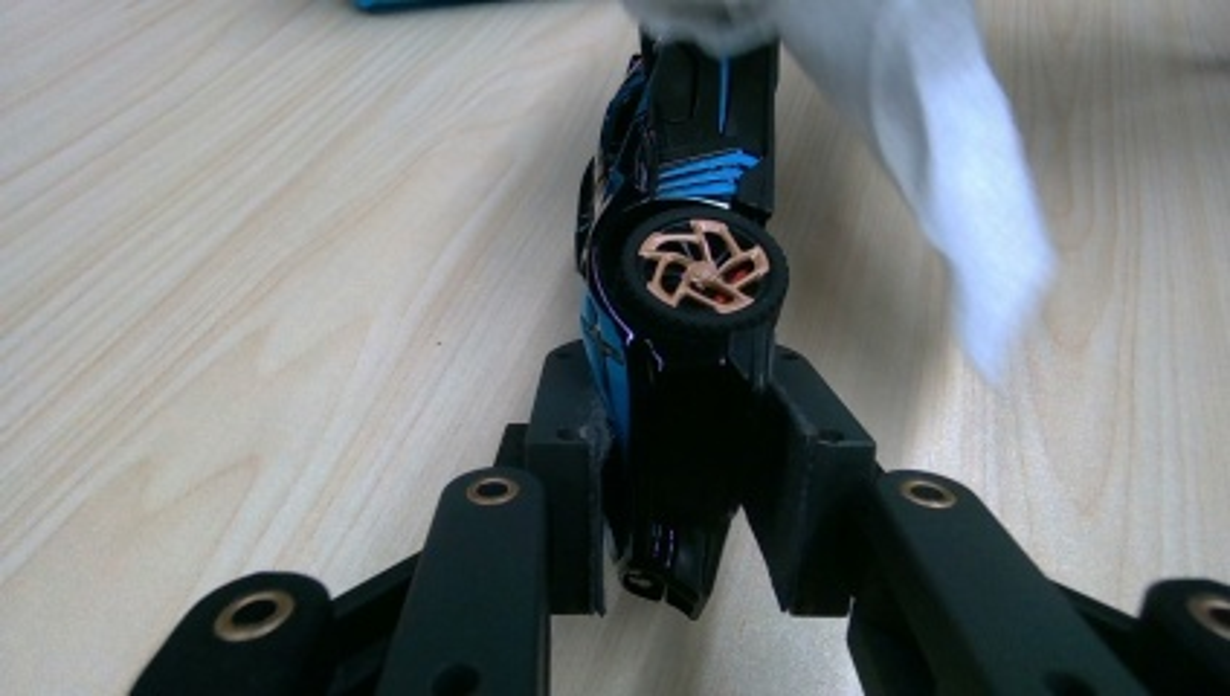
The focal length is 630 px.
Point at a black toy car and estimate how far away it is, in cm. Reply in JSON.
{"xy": [680, 262], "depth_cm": 7.2}
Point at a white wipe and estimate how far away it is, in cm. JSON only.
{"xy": [889, 53], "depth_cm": 10.4}
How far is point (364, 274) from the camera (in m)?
0.169
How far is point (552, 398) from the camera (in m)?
0.084
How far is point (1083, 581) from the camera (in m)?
0.121
